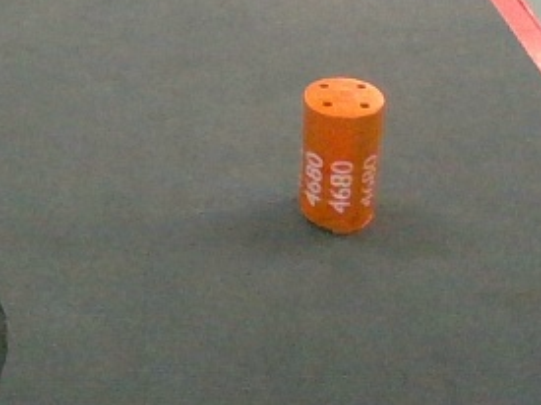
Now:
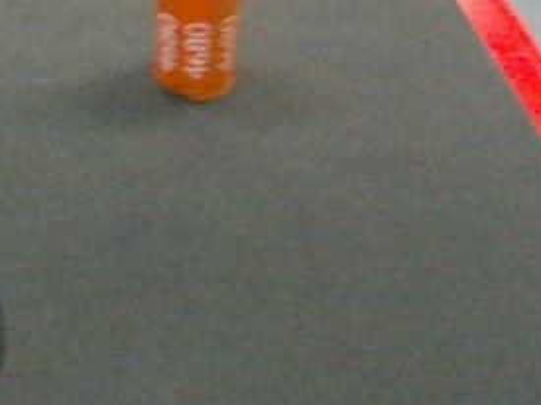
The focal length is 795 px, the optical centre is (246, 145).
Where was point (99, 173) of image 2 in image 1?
[250, 298]
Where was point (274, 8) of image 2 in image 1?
[410, 148]
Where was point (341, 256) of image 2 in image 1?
[482, 387]
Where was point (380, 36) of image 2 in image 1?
[514, 175]
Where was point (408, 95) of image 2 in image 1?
out of view
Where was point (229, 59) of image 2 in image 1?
[370, 195]
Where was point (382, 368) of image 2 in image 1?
out of view
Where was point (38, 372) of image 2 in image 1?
out of view
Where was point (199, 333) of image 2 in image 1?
out of view
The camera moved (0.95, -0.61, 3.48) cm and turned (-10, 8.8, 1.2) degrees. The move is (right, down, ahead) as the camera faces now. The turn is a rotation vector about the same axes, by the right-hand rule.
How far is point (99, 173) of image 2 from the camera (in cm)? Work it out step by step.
In image 1: (250, 298)
Lens distortion: small
Corrected for the turn = (250, 298) rotated by (10, -8.8, -1.2) degrees = (130, 159)
Disparity in x = 130 - 99 = 31 px
Pixels from centre = 130 - 246 = -116 px
Depth = (focal length × move right - pixels from centre × move ahead) / disparity = (795 × 0.95 - (-116) × 3.48) / 31 = (755.25 - (-403.68)) / 31 = 1158.93 / 31 = 37.4 cm
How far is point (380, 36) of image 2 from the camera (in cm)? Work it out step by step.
In image 1: (514, 175)
Lens distortion: small
Corrected for the turn = (514, 175) rotated by (10, -8.8, -1.2) degrees = (384, 33)
Disparity in x = 384 - 380 = 4 px, too small to triangulate
Estimated depth ≈ 50.6 cm
